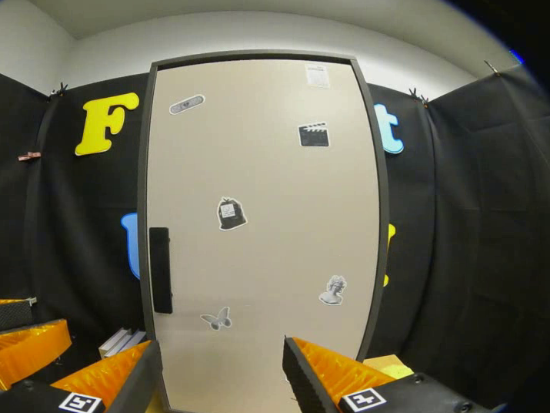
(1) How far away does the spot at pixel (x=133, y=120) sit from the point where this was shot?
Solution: 0.781 m
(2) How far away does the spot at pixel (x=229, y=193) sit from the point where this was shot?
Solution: 0.372 m
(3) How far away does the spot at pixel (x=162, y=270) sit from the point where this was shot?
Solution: 0.353 m
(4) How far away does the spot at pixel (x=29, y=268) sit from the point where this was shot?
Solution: 0.568 m
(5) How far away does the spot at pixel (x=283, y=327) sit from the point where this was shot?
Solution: 0.363 m
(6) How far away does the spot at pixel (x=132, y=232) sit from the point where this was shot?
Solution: 0.722 m
